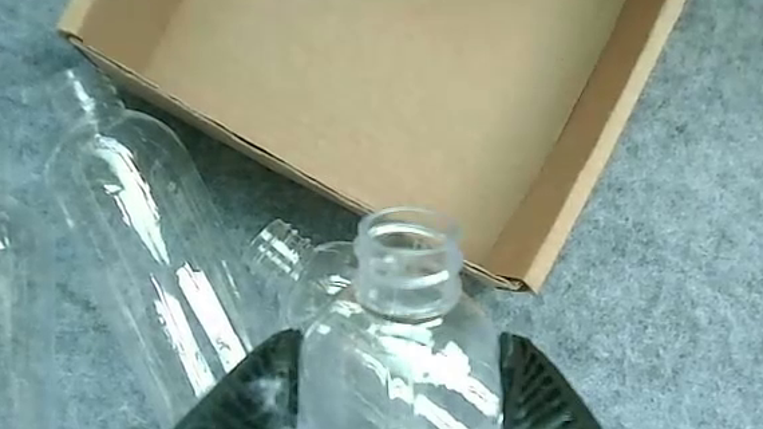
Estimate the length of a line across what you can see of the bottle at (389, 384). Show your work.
Physical size ≈ 3.8 cm
Endpoints: (300, 384), (499, 384)
Size in the image = 499 − 300 = 199 px
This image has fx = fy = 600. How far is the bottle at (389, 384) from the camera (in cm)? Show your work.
Distance from the camera = focal length × physical size ÷ size in the image = 600 × 3.8 ÷ 199 = 11.5 cm
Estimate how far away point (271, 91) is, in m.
0.209
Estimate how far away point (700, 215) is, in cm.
22.7
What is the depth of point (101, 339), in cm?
19.7
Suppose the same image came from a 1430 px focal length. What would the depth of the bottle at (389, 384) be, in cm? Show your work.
Distance from the camera = focal length × physical size ÷ size in the image = 1430 × 3.8 ÷ 199 = 27.3 cm
